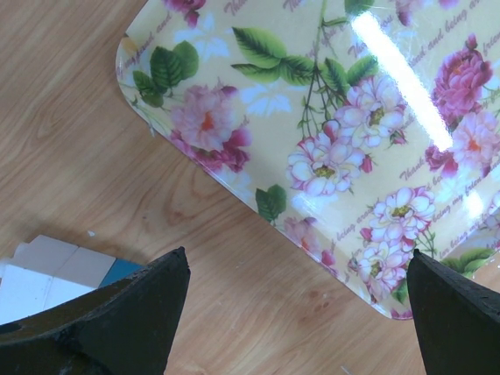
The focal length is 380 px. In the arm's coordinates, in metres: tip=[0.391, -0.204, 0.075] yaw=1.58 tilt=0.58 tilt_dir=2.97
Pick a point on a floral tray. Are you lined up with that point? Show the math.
Floral tray: at (396, 120)
Going straight down, the gripper lands at: (286, 218)
Error right in the image ≈ 0.056 m
Error up in the image ≈ 0.049 m
Image right, in the arm's axes = (cos(yaw), sin(yaw)) = (cos(1.58), sin(1.58)) = (-0.009, 1.000)
Image up, in the arm's axes = (-sin(yaw), cos(yaw)) = (-1.000, -0.009)
Move = error right × image right + error up × image up = 0.056 × (-0.009, 1.000) + 0.049 × (-1.000, -0.009) = (-0.050, 0.056) m
New position = tip + move = (0.391, -0.204) + (-0.050, 0.056) = (0.341, -0.148) m
Distance to move = √((-0.050)² + 0.056²) = 0.075 m
Lined up (within 0.02 m)? 0.075 ≥ 0.02, so no
